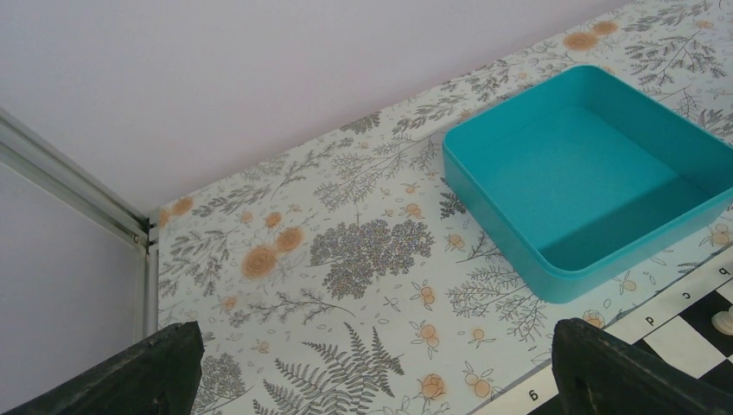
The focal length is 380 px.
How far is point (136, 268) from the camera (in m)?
0.478
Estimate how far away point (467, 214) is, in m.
0.384
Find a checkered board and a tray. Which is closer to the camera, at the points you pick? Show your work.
Checkered board: pixel (667, 328), depth ≈ 28.5 cm
Tray: pixel (589, 177), depth ≈ 37.2 cm
Compare the depths: 28.5 < 37.2
Answer: checkered board
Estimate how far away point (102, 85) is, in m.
0.383
